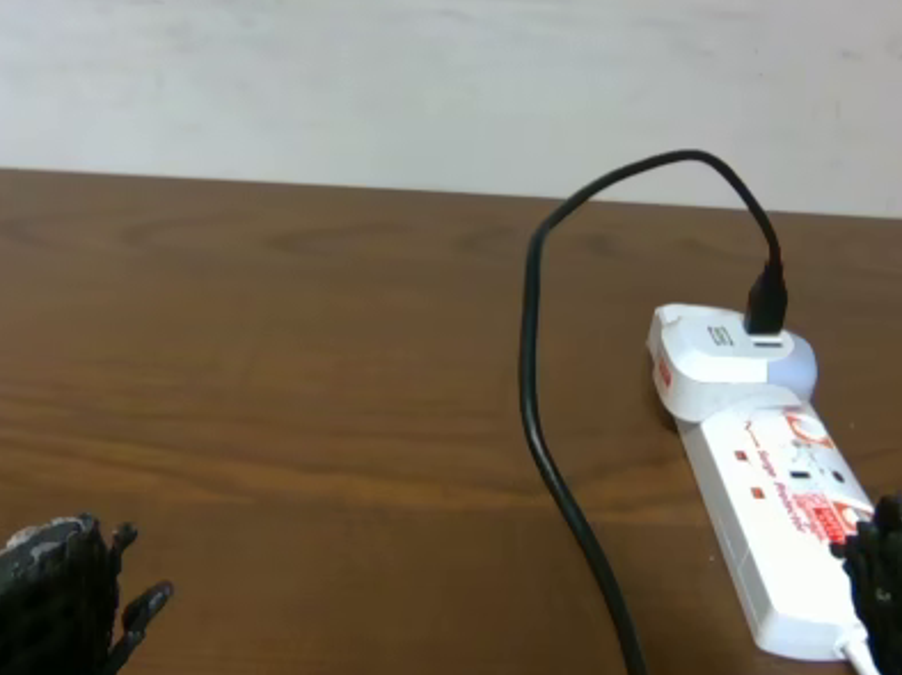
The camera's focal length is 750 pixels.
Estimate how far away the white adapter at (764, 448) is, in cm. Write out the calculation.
Real span ≈ 15.5 cm
Endpoints: (712, 310), (843, 656)
Span in the image = √((843 - 712)² + (656 - 310)²) = 370 px
Distance = focal length × real span / span in the image = 750 × 15.5 / 370 = 31.4 cm
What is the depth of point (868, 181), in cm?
61.4
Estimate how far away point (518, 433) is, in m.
0.364
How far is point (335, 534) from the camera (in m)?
0.307
